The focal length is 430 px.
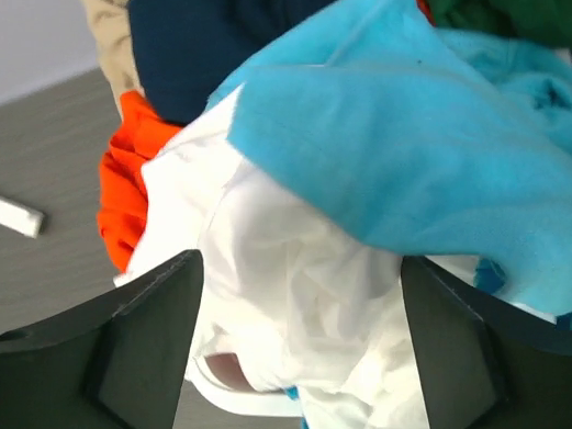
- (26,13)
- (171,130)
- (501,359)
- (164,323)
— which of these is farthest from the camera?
(26,13)

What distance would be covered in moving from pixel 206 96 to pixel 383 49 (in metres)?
0.11

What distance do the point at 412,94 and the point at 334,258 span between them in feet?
0.23

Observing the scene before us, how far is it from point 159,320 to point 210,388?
24.4cm

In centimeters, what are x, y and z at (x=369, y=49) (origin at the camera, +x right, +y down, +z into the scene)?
(4.3, -8.4, 21.6)

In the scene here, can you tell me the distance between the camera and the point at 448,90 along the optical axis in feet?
0.55

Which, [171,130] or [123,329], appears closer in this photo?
[123,329]

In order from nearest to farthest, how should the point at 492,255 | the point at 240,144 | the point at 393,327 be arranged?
the point at 492,255 → the point at 240,144 → the point at 393,327

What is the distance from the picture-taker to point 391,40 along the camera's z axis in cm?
22.0

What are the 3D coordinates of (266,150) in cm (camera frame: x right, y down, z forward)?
(-0.7, -2.4, 16.0)

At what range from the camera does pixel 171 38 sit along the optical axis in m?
0.25

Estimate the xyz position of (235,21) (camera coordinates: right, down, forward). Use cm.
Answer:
(-2.9, -11.2, 24.7)

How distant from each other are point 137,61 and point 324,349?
0.21 metres

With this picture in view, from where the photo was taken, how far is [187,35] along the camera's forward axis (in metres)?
0.25

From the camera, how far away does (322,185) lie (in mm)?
154

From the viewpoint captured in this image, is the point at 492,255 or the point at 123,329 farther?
the point at 492,255

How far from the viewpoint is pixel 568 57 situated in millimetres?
268

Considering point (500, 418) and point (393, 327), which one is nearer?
point (500, 418)

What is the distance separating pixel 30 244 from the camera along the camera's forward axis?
0.58 meters

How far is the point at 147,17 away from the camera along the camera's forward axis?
25.1 centimetres

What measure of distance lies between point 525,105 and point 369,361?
161 millimetres

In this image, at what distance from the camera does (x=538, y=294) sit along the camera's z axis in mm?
149

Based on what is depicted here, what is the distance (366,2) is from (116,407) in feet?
0.71
